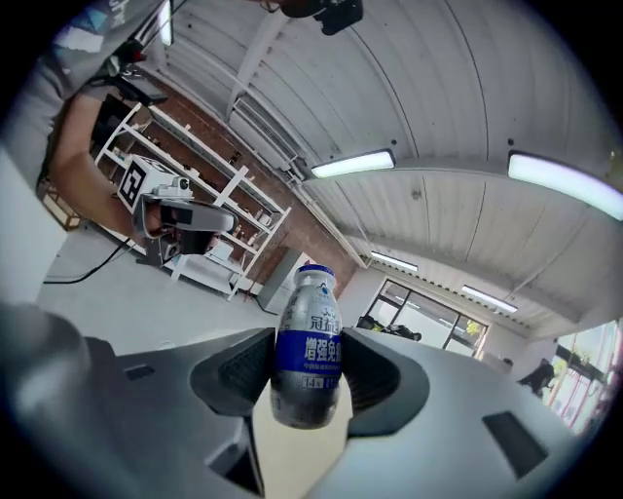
Find the distance between point (309, 155) and the camera. Report lengths in meters.
It's about 2.13 metres away.

Please tell me the depth of point (179, 281) as seen from the camera. Report lengths in meters.
It's about 1.92 metres away.

From the camera, how far is point (374, 193) in meters?
Maybe 2.31 metres.

Is point (245, 277) set back farther from the camera than point (206, 333)?
Yes

How far from point (179, 281) is point (206, 333) in meters?
I'd say 1.07 metres.

Tell me how far into the scene point (236, 294) sits, measured from the camera. Report lengths in meters.
The camera is 2.94 metres from point (236, 294).

